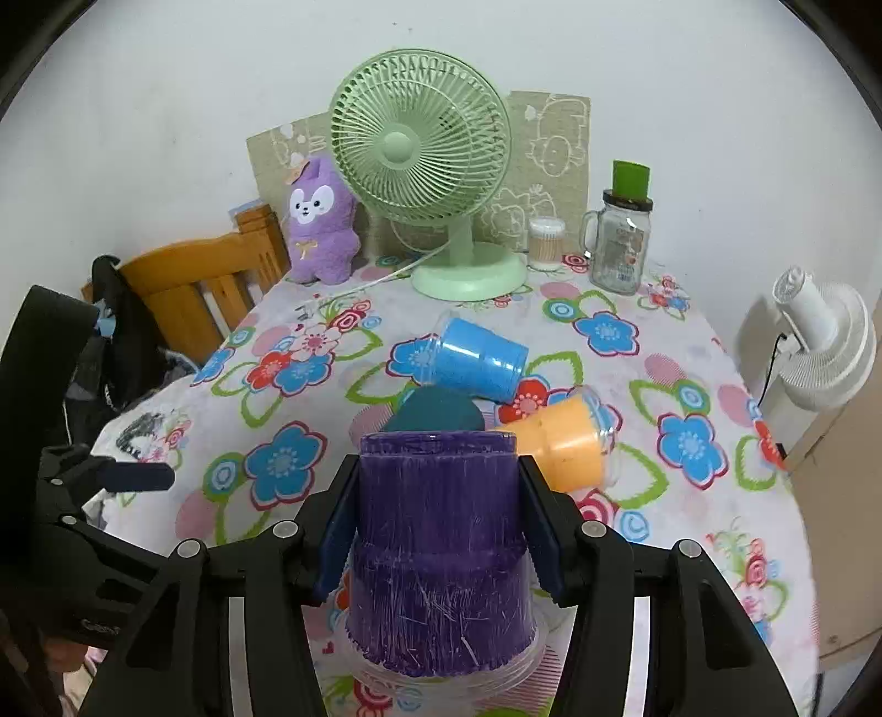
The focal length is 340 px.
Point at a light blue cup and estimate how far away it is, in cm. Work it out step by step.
Pixel: (473, 362)
Opposite edges: (430, 345), (523, 371)
Span in the image = sqrt((523 - 430)^2 + (371 - 345)^2) = 97 px
Actual span ≈ 7.9 cm
Distance from the camera = focal length * actual span / span in the image = 340 * 7.9 / 97 = 27.7 cm
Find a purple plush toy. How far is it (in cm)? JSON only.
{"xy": [323, 242], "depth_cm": 48.5}
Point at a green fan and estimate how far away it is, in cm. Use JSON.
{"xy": [420, 130], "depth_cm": 26.3}
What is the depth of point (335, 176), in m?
0.451
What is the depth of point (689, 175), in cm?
38.5
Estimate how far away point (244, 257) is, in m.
0.576
